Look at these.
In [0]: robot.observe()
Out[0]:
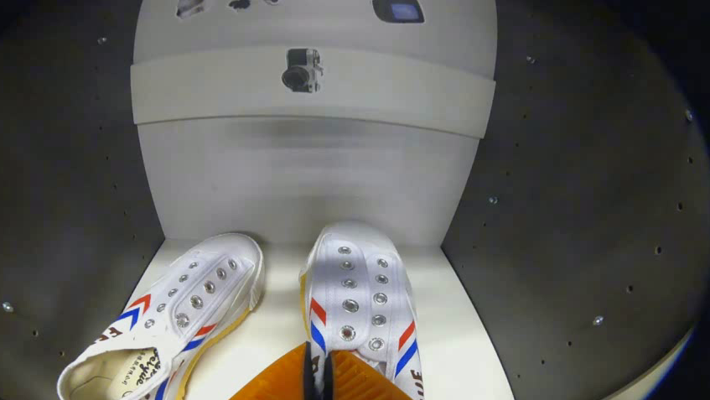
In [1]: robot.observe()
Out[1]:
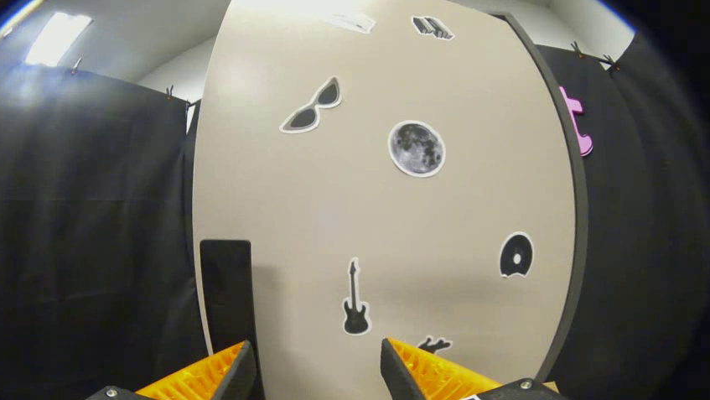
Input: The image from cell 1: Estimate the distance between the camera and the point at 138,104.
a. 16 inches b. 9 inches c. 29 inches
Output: c
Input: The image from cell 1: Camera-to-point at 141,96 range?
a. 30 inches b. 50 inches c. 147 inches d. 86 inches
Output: a
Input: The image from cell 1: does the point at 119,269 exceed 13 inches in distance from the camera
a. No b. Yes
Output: b
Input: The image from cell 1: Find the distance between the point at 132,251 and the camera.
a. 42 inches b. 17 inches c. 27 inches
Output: c
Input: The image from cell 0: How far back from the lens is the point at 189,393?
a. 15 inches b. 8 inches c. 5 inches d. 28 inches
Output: c
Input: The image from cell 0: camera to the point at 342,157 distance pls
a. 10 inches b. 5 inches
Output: a
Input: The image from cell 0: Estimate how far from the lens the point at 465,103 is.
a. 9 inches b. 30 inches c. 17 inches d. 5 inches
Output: a
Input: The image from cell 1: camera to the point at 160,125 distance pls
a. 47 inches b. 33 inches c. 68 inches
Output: b
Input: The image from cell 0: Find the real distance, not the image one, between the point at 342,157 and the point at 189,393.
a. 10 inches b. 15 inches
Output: a
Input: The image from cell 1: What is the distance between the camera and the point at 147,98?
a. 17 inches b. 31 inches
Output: b
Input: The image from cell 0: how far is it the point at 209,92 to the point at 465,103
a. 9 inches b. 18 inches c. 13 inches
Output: a
